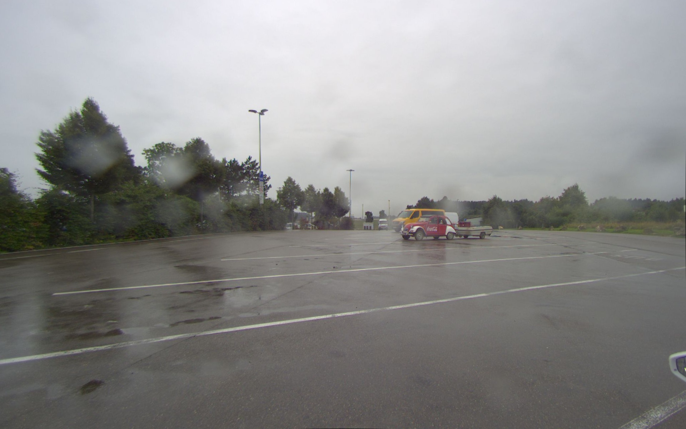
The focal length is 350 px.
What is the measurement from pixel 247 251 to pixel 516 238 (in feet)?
54.0

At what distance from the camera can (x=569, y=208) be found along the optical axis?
69343mm

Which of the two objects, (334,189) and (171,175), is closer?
(171,175)

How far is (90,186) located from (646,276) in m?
21.2

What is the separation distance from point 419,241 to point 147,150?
54454 millimetres

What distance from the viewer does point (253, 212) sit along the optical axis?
98.8 feet

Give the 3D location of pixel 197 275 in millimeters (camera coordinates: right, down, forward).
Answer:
(-9770, 3663, 23172)

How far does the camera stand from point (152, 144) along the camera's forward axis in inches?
2272

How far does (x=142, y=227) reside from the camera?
62.1 ft

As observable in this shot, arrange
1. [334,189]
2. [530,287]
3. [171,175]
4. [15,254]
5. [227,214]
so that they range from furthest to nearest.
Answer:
1. [334,189]
2. [227,214]
3. [171,175]
4. [15,254]
5. [530,287]

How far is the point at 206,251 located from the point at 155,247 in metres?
9.01

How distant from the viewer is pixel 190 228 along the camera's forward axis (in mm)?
22391

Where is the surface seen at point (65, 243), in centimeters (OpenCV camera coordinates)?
(-1198, 108, 1503)

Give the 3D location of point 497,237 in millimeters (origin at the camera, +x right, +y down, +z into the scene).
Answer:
(9546, 1259, 22044)

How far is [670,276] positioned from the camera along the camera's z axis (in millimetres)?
9284

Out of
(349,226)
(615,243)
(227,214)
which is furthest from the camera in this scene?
(349,226)

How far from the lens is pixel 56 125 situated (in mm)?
16111

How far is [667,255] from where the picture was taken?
13599 mm

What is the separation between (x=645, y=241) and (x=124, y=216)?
93.3 ft

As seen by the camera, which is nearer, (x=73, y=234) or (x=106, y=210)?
(x=73, y=234)

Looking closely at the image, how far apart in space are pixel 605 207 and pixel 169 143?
79.5 m

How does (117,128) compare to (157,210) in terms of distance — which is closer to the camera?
(117,128)

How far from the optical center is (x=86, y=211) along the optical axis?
54.1 feet
